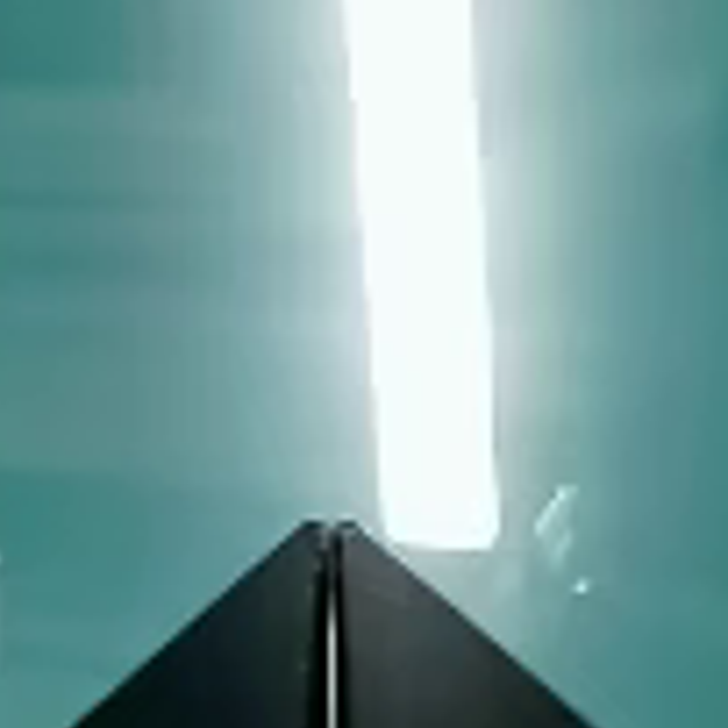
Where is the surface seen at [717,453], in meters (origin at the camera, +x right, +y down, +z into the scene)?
(0.064, 0.016, 0.306)

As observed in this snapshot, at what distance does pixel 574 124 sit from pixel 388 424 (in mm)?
70

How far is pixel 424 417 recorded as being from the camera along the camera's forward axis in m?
0.322

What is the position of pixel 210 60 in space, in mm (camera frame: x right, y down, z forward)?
(-30, -59, 315)

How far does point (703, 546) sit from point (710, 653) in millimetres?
22

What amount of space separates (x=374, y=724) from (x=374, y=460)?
0.675 feet

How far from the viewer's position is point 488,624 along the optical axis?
1.083 ft

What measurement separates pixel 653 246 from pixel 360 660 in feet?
0.583

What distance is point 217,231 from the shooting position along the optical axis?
32.5 centimetres

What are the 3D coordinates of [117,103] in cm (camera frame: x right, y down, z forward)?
(-4.9, -5.2, 32.4)

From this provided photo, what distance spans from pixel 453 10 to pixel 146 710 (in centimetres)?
19.9

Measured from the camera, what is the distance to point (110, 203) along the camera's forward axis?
33.1cm

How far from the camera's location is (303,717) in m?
0.130

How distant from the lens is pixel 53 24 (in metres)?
0.323

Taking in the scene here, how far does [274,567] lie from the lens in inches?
5.96

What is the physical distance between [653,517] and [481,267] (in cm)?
5.7

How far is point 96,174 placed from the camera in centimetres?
33.0

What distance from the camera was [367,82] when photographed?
30.5 cm
